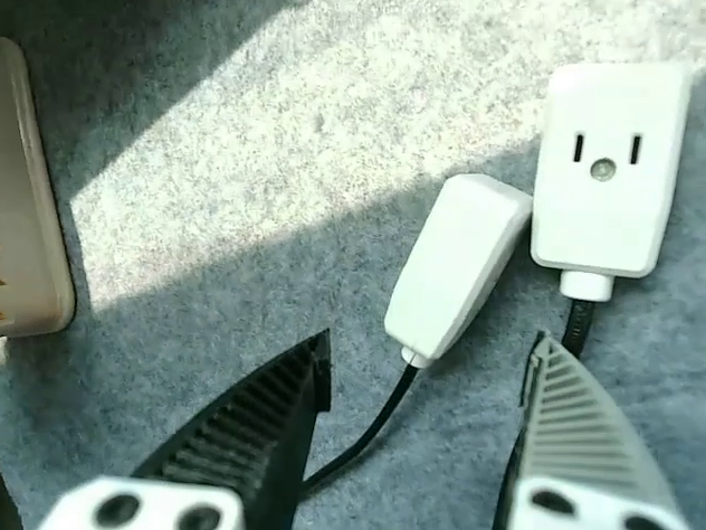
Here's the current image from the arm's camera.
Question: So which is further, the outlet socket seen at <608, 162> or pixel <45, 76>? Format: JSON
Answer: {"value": "pixel <45, 76>"}

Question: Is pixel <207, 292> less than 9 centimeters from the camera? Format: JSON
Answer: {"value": false}

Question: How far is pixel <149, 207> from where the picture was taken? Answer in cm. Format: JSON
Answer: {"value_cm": 21.3}

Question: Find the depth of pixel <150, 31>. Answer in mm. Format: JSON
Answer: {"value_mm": 200}

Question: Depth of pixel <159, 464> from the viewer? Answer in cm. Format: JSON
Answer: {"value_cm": 8.2}

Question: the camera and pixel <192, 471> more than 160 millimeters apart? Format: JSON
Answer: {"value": false}

